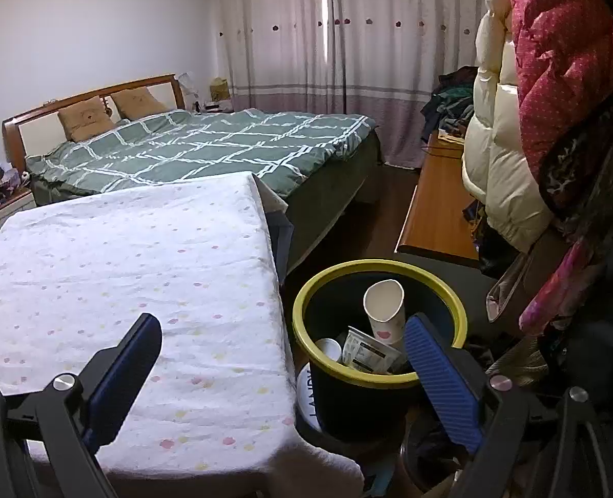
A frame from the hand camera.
(1) Guess how far the point at column 421, row 90 is from the lens. In cm, please. A rough figure will do.
Solution: 257
(2) The point at column 19, row 209 vs the point at column 178, row 414, which is nearer the lens?
Solution: point at column 178, row 414
(3) Would you say the point at column 13, row 233 is behind the point at column 354, row 479, depth-wise, from the camera's view?
Solution: Yes.
(4) Identify the one closer to the camera: the point at column 549, row 213 or the point at column 89, row 27.
Solution: point at column 549, row 213
